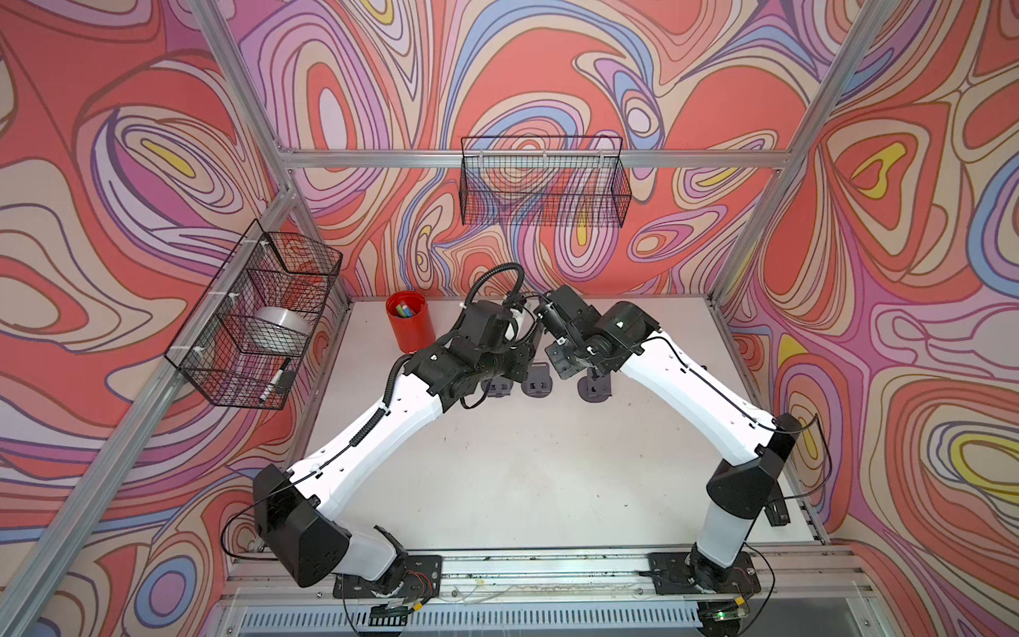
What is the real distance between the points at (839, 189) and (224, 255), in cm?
121.4
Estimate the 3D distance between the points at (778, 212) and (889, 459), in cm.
60.7
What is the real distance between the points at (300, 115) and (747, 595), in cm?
132.2
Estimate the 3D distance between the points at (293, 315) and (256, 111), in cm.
44.9
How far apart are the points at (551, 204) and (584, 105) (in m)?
0.242
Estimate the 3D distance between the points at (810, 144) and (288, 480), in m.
1.170
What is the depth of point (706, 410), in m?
0.460
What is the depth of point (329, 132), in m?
0.878
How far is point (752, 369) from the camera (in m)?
1.101
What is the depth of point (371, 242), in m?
1.109
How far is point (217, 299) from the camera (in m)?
0.702
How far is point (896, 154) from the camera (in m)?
0.676
